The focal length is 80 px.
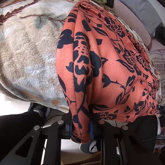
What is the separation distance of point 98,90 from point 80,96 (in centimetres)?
3.8

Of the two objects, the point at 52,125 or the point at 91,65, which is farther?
the point at 91,65

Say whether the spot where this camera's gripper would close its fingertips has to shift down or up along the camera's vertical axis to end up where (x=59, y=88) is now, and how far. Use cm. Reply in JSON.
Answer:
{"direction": "up", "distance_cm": 3.6}

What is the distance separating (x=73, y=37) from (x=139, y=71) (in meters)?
0.150

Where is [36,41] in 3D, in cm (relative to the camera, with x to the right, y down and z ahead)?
(-5.2, -4.9, 7.0)

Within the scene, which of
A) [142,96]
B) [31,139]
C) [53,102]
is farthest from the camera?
[142,96]

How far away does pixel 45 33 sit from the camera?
0.236 ft

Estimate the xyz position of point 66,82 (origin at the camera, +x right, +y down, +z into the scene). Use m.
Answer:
(-0.015, 0.000, 0.070)

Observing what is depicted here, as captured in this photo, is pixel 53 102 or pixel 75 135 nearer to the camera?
pixel 75 135

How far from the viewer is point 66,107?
0.128 m

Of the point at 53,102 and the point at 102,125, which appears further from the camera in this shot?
the point at 53,102

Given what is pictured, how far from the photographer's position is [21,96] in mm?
105

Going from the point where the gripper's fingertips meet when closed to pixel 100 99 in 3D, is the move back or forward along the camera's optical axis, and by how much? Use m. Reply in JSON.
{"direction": "back", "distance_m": 0.021}

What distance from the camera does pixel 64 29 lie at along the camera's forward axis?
74mm

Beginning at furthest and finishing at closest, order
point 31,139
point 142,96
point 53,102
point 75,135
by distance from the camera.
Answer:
point 142,96 → point 53,102 → point 75,135 → point 31,139

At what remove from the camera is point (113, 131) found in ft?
0.204

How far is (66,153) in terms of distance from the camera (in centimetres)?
35.3

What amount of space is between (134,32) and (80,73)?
83.7cm

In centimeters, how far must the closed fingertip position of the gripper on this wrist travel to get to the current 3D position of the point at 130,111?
12.6

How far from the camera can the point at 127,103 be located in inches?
5.28

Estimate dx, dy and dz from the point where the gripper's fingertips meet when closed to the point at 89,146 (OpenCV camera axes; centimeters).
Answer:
(5.0, 32.4, 20.6)

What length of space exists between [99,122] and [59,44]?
0.091 meters

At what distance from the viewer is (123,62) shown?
113 mm

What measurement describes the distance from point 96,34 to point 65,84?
87 mm

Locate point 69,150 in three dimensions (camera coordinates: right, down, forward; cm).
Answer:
(-8.3, 45.7, 36.9)

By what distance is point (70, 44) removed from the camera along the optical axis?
69 millimetres
